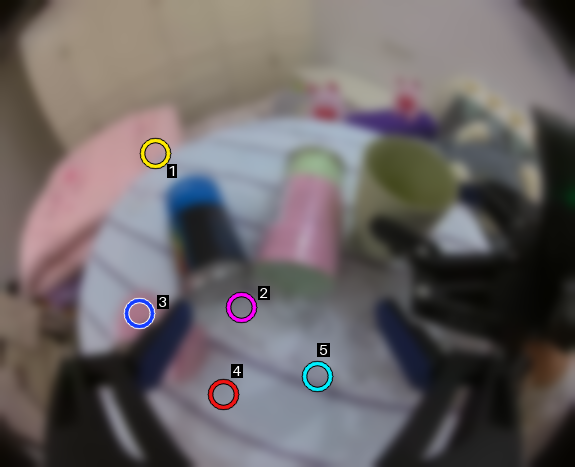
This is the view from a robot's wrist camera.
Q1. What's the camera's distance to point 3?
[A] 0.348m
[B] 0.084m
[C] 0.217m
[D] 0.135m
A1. [D] 0.135m

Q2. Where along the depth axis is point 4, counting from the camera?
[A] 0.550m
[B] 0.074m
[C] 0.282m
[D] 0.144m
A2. [D] 0.144m

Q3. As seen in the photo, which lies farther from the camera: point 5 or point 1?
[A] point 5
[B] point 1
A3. [B] point 1

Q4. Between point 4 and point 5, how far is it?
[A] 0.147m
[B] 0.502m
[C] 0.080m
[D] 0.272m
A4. [C] 0.080m

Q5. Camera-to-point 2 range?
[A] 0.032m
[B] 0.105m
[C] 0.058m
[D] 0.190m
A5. [D] 0.190m

